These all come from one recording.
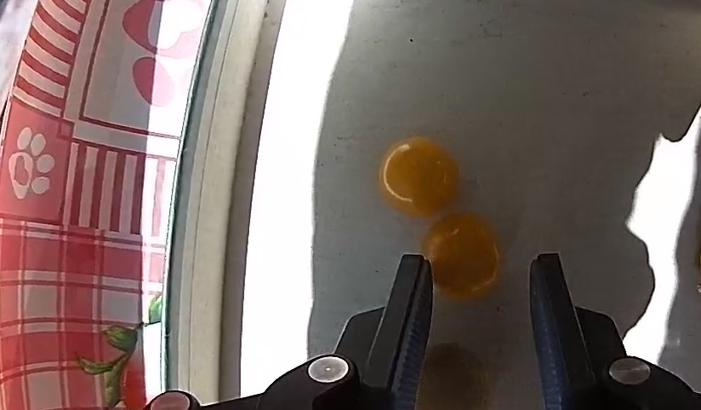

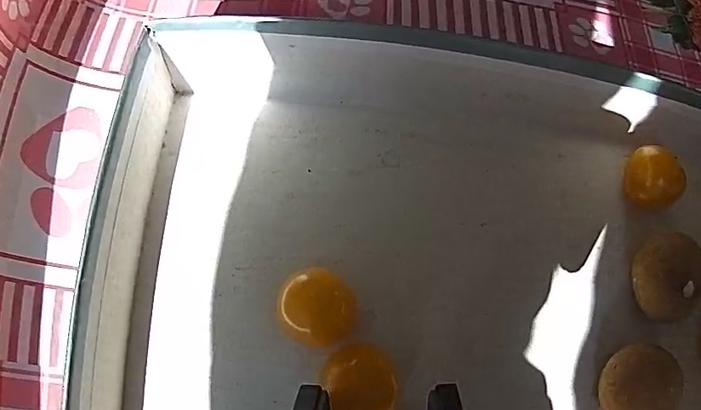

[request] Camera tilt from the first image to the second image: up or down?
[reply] up
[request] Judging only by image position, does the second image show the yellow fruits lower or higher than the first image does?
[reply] lower
